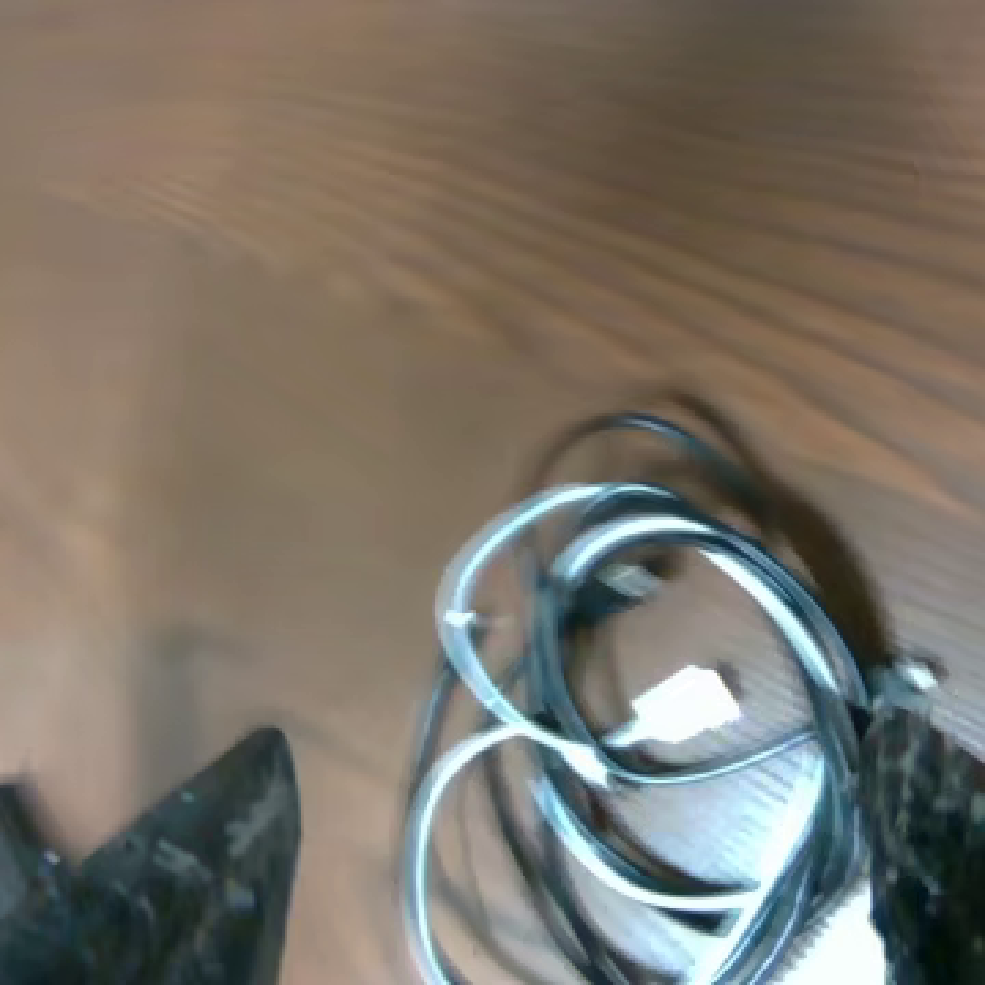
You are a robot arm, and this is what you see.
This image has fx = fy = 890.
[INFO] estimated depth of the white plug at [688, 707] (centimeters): 28
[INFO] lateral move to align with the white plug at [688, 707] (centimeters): right: 4
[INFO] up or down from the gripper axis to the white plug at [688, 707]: down
